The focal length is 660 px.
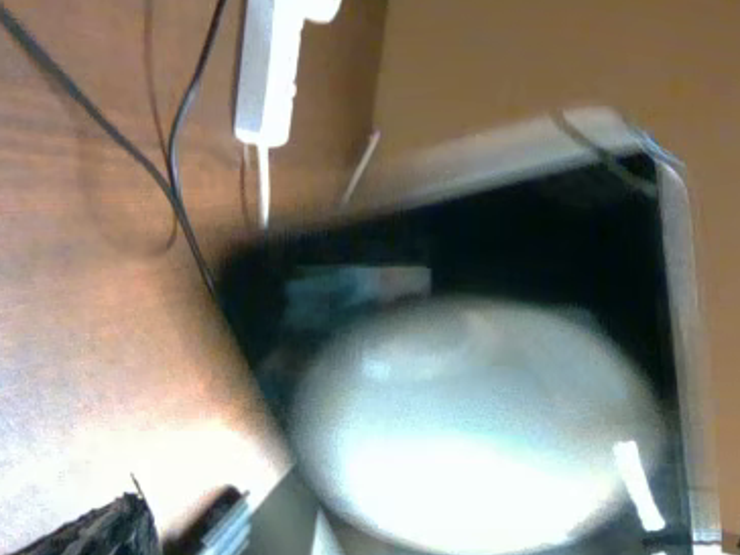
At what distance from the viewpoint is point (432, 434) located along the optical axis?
4.30 inches

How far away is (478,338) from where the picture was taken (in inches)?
4.04

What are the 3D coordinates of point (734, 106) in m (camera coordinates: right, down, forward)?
(0.464, -0.219, 0.794)

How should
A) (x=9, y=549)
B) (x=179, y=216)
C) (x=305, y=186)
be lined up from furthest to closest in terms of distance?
(x=305, y=186) → (x=179, y=216) → (x=9, y=549)

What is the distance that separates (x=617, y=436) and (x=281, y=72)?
499mm

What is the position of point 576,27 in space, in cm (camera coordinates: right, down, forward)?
(26.8, -32.4, 83.9)

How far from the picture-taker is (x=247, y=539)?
684 mm

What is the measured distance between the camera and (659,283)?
0.307 ft

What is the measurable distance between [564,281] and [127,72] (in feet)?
1.23

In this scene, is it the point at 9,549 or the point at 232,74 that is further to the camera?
the point at 232,74

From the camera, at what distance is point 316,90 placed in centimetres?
70.6

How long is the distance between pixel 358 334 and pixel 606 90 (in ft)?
2.73

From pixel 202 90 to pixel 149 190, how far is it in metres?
0.09

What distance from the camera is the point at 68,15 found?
0.36m

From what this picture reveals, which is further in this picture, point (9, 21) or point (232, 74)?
point (232, 74)

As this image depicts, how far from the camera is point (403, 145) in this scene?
0.92 metres

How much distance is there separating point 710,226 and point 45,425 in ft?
2.51

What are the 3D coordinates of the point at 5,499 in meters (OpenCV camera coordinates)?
(-0.191, 0.118, 0.371)

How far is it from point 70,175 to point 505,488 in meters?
0.34

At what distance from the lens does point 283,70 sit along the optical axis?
555mm

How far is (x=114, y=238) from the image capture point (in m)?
0.42

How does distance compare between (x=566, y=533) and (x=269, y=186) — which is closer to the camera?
(x=566, y=533)

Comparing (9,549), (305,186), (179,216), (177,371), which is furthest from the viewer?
(305,186)
